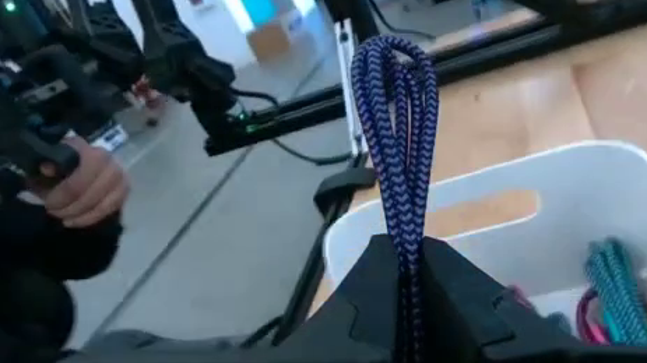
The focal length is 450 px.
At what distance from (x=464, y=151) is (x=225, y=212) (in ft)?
6.010

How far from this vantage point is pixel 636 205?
6.69 inches

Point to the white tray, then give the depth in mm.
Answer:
[621,187], 174 mm

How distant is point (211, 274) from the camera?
5.696ft

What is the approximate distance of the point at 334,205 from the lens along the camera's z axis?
1.304 ft

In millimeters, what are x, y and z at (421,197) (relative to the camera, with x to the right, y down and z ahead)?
(22, 4, 98)

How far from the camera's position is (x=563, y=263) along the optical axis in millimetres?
206

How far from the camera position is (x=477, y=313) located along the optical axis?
67mm

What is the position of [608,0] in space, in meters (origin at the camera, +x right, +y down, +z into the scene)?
(0.285, -0.181, 0.424)

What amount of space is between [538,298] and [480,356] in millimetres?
182

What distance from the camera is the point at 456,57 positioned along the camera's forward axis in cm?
50.1

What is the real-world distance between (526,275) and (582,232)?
35mm

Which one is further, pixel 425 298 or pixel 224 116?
pixel 224 116

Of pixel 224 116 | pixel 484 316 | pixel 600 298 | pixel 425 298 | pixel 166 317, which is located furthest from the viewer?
pixel 166 317

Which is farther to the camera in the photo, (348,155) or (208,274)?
(208,274)

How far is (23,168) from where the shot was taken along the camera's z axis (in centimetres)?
37.5

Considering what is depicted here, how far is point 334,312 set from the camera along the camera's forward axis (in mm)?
68
